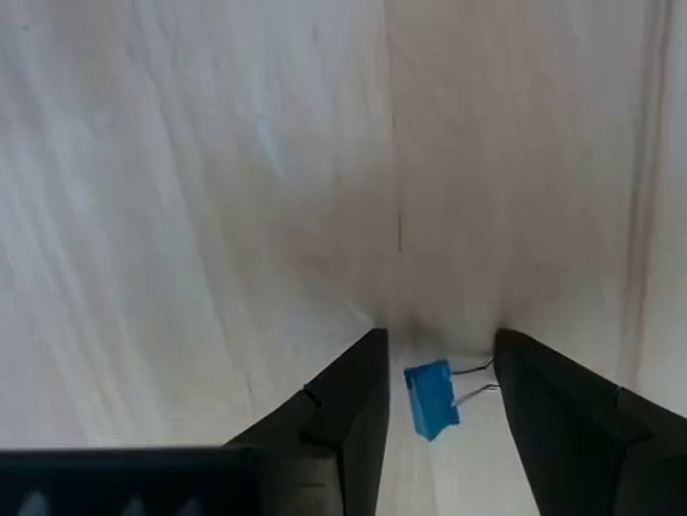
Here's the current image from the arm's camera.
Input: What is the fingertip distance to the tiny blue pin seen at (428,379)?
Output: approximately 1.0 cm
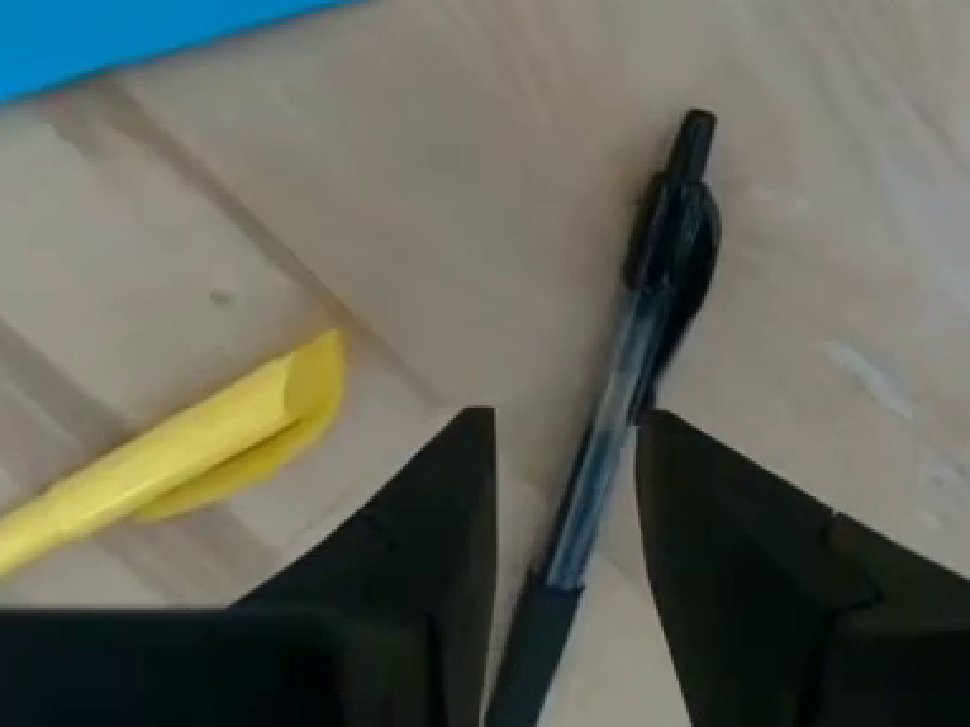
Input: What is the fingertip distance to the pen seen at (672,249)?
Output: approximately 4.3 cm
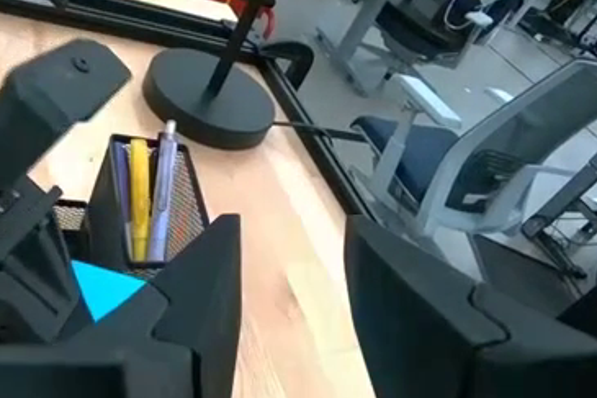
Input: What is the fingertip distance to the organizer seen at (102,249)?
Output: approximately 22.7 cm
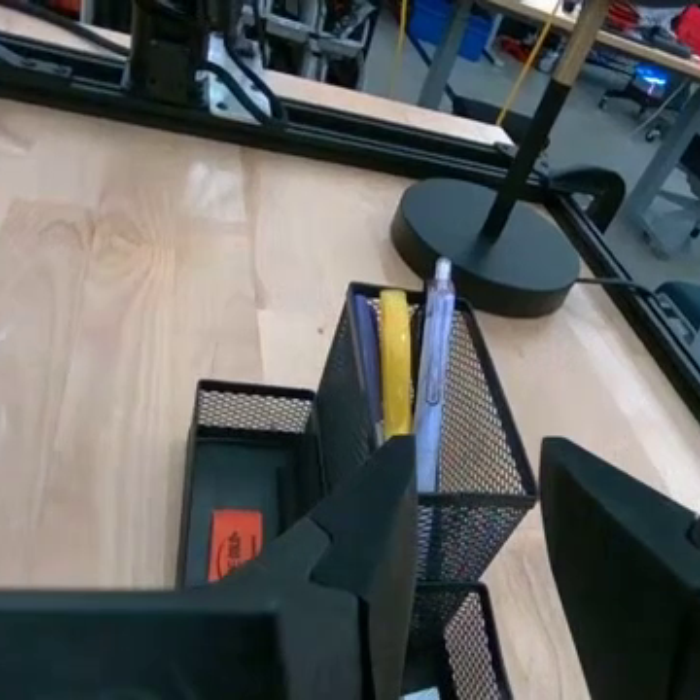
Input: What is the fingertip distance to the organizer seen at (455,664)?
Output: approximately 15.6 cm
